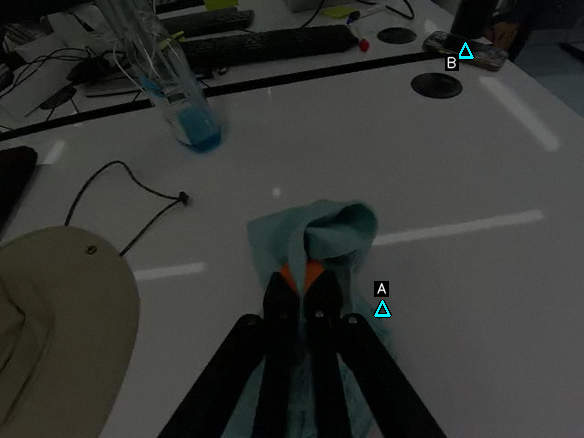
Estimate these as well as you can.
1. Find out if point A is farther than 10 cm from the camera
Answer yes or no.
Yes.
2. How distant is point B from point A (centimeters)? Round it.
57 cm.
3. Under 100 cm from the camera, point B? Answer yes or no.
Yes.
